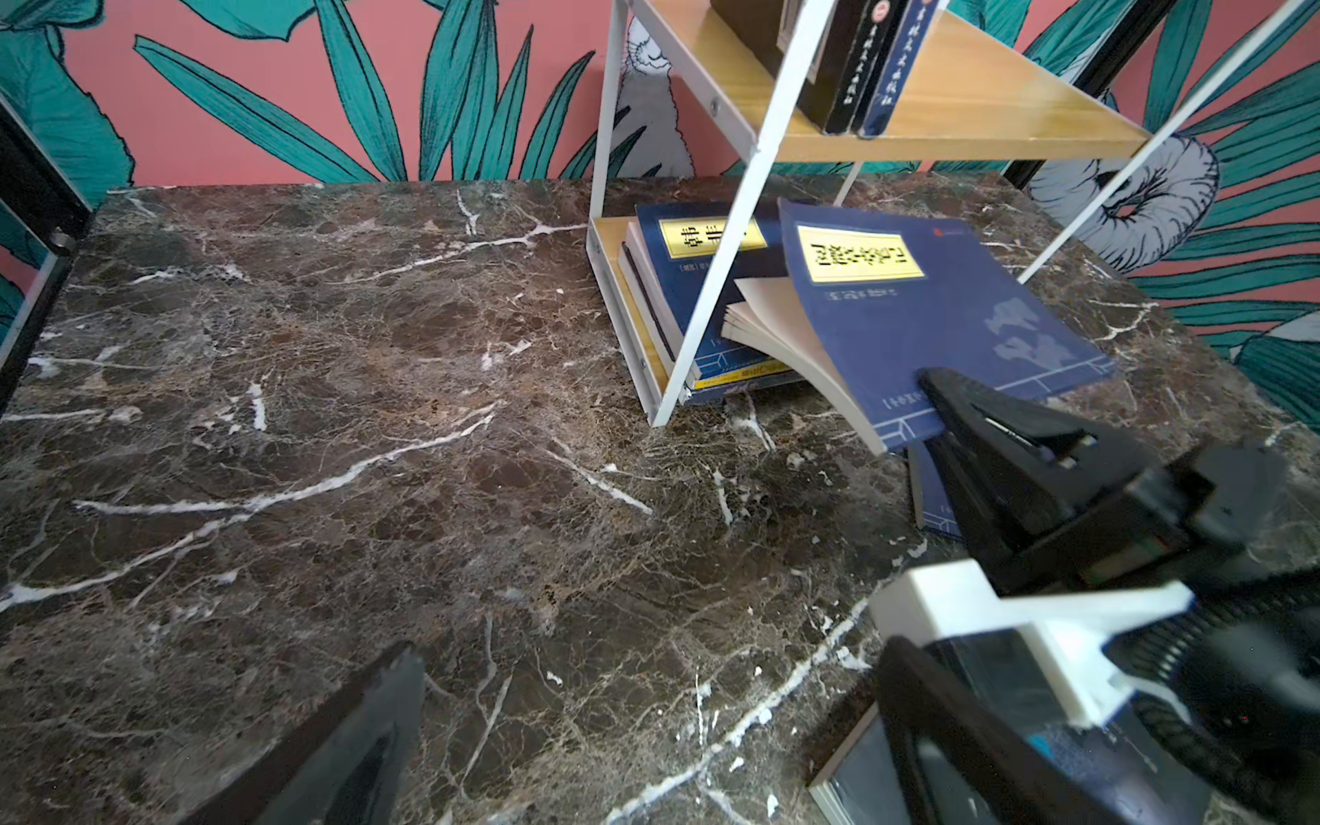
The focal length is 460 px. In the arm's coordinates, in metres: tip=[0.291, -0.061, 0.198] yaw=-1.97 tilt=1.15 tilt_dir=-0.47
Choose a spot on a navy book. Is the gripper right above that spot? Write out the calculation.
Navy book: at (929, 306)
Spot straight below the gripper: (587, 748)
Offset right in the picture ≈ 0.167 m
Offset up in the picture ≈ 0.177 m
Picture right, in the arm's axes = (cos(yaw), sin(yaw)) = (cos(-1.97), sin(-1.97)) = (-0.389, -0.921)
Picture up, in the arm's axes = (-sin(yaw), cos(yaw)) = (0.921, -0.389)
Move = offset right × picture right + offset up × picture up = 0.167 × (-0.389, -0.921) + 0.177 × (0.921, -0.389) = (0.098, -0.223) m
Target = tip + move = (0.291, -0.061) + (0.098, -0.223) = (0.389, -0.284) m
Length of the move = √(0.098² + (-0.223)²) = 0.244 m
Lined up (within 0.02 m)? 0.244 ≥ 0.02, so no
